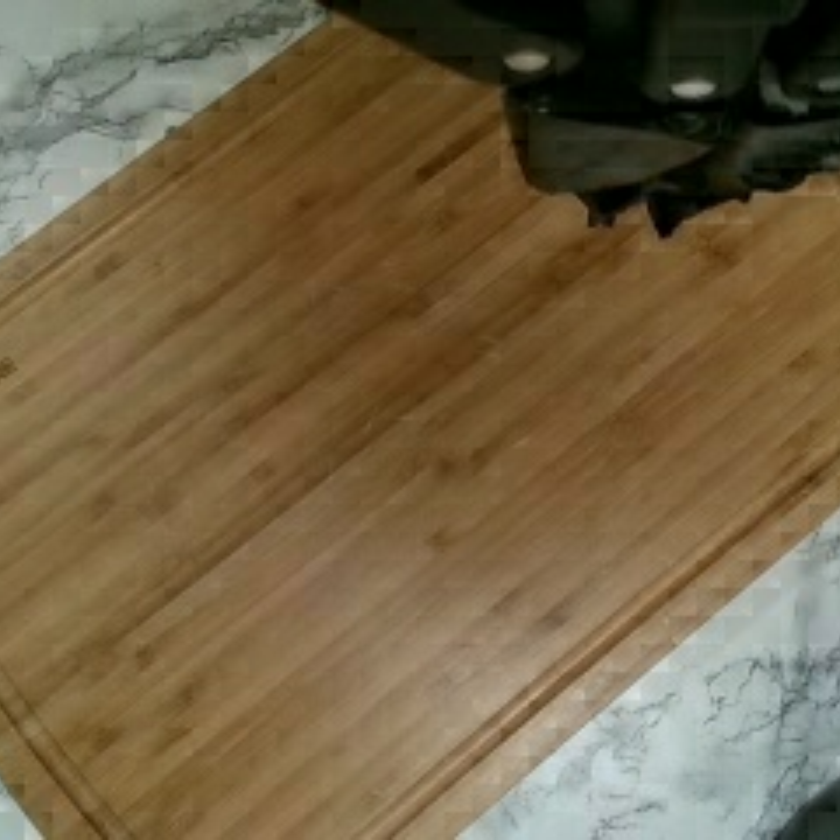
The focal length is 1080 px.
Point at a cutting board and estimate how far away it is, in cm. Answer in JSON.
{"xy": [390, 474], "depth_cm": 42.9}
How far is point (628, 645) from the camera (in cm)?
42.0
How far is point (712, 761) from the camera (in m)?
0.42
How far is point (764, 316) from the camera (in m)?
0.44
